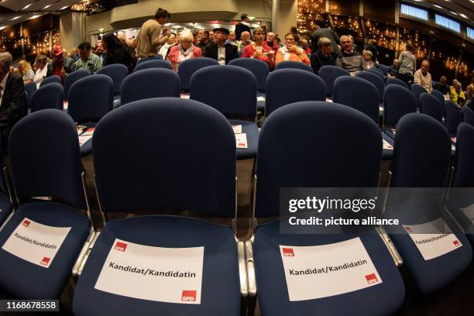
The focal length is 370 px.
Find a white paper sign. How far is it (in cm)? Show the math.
Location: (152, 273)
Endpoints: (102, 269), (201, 276)
Size in the image = sqrt((201 - 102)^2 + (276 - 269)^2) = 99 px
Actual size ≈ 28.9 cm
Distance = focal length * actual size / size in the image = 370 * 28.9 / 99 = 108.0 cm
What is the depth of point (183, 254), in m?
1.115
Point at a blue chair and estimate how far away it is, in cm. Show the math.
Location: (421, 209)
Endpoints: (413, 113), (434, 290)
Size in the image = sqrt((434 - 413)^2 + (290 - 113)^2) = 178 px
Actual size ≈ 63.2 cm
Distance = focal length * actual size / size in the image = 370 * 63.2 / 178 = 131.4 cm
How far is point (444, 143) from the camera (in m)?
1.336
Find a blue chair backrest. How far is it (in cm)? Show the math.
Location: (165, 158)
Endpoints: (92, 150), (235, 166)
Size in the image = sqrt((235 - 92)^2 + (166 - 150)^2) = 144 px
Actual size ≈ 46.3 cm
Distance = focal length * actual size / size in the image = 370 * 46.3 / 144 = 119.0 cm
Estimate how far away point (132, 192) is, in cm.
119.8
